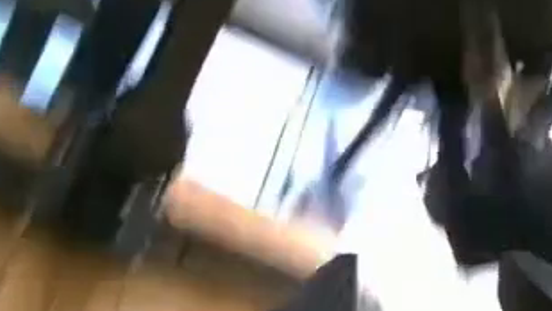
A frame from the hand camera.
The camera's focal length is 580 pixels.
closest to cam between the spot at [497, 106] and the spot at [233, 220]? Checking the spot at [497, 106] against the spot at [233, 220], the one with less depth is the spot at [497, 106].
Can you tell how far the spot at [158, 122] is from the camera in m? In this image, the depth of the spot at [158, 122] is roughly 0.571 m.
How far is the spot at [158, 122] located from the spot at [204, 247] in m? In the real scene, the spot at [158, 122] and the spot at [204, 247] are separated by 0.184 m, point to point.
Distance from camera: which is greater, the spot at [168, 256] or the spot at [92, 295]? As for the spot at [168, 256] and the spot at [92, 295], the farther away is the spot at [168, 256].
please estimate depth for the spot at [204, 247]
Give it in m. The camera sees the spot at [204, 247] at a depth of 0.691 m.
What's the depth to the spot at [111, 292] in m? Along the camera's viewing axis, the spot at [111, 292] is 0.585 m out.
The spot at [233, 220] from the spot at [92, 295], distance in m? The segment joining the spot at [233, 220] and the spot at [92, 295] has a length of 0.219 m.
